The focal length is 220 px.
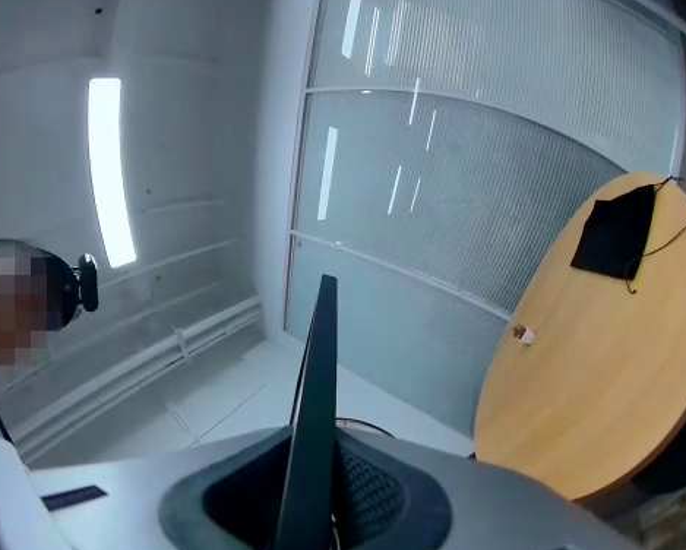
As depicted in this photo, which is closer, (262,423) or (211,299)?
(262,423)

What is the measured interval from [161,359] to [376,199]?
218.0 cm

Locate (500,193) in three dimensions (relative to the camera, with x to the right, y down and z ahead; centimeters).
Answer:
(90.7, -49.0, 117.1)

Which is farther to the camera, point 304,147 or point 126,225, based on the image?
point 304,147

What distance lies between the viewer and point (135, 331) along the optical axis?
1.823m

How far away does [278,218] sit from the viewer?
1988 millimetres

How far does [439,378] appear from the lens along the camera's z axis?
1638mm

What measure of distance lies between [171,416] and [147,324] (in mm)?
1168

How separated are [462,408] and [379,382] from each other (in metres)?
0.785

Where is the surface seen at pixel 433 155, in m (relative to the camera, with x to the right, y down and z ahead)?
(0.555, -0.731, 1.296)

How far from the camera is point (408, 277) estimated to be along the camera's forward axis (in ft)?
5.197

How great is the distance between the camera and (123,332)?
172.3 cm

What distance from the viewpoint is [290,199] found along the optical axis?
185.3 centimetres

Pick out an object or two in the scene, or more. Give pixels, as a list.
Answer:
- table (613,363)

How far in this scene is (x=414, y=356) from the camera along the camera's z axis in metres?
1.711

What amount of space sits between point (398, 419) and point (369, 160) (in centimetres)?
210.0

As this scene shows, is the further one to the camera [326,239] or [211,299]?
[211,299]

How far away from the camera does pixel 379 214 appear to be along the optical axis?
157.2 cm
